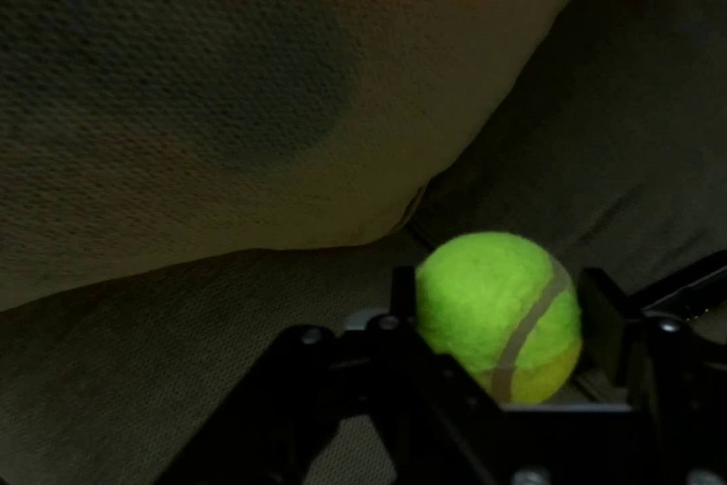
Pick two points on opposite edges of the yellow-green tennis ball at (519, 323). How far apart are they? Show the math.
Actual span ≈ 5.9 cm
Edges: (432, 254), (573, 367)
Span in pixels = √((573 − 432)² + (367 − 254)²) = 181 px
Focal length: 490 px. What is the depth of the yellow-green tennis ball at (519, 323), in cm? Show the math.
Distance = focal length × actual span / span in pixels = 490 × 5.9 / 181 = 16.0 cm
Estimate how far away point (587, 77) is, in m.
0.445
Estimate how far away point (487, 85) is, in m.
0.289
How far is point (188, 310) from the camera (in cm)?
31.1
